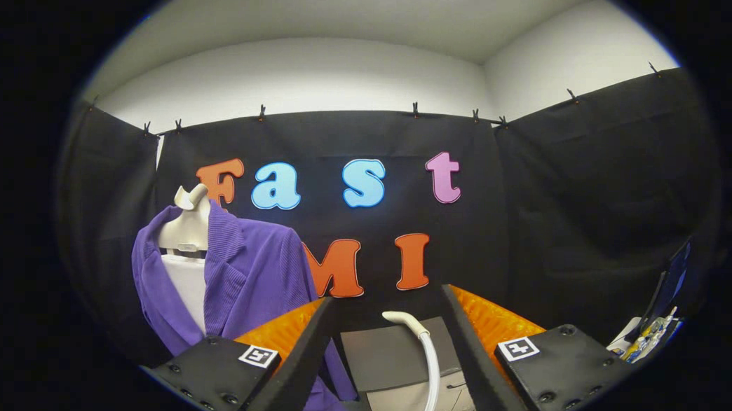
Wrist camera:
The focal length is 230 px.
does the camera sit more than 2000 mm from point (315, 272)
No.
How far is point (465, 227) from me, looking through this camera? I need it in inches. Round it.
That's 42 in.
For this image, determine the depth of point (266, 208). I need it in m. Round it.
0.95 m, roughly.
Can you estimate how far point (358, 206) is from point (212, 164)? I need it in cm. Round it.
80 cm
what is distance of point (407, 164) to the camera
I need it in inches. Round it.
It's 42 in away.
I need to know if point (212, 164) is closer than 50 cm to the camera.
No.
